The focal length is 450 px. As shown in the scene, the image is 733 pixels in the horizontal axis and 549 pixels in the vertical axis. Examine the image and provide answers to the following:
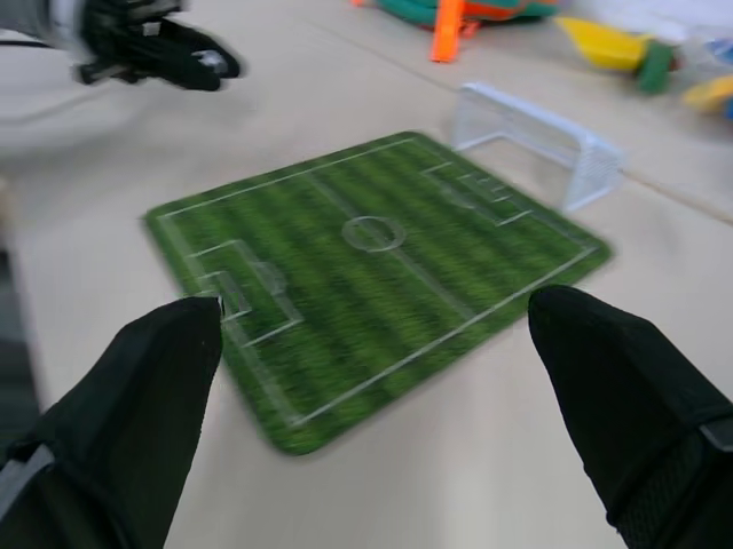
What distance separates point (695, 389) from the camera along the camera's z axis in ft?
0.20

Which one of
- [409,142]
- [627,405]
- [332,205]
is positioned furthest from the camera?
[409,142]

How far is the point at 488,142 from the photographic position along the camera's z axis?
0.39 metres

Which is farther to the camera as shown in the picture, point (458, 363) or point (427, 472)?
point (458, 363)

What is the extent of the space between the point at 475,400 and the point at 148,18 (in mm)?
328

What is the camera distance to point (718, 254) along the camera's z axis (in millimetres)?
278

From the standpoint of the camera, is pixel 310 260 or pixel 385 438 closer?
pixel 385 438

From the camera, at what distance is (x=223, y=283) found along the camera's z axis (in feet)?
0.83

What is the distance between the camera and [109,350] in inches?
2.78

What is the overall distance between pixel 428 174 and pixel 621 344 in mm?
285

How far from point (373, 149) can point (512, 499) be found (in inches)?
10.98

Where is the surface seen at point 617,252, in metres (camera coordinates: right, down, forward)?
(0.161, -0.012, 0.280)

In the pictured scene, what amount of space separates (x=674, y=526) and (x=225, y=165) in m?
0.34

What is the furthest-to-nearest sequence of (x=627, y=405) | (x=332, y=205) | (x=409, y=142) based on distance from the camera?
(x=409, y=142) → (x=332, y=205) → (x=627, y=405)

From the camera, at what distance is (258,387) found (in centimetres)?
20.3

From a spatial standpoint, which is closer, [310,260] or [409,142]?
[310,260]

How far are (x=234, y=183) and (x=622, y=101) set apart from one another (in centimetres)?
39.8

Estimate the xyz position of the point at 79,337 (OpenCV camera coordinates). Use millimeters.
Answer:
(-139, 33, 223)

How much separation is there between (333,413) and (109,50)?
0.29 metres

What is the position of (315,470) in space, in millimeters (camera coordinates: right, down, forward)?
(-17, 78, 176)

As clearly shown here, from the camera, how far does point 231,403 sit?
0.20 meters

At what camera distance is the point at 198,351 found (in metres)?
0.09

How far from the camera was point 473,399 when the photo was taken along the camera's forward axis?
0.20 meters
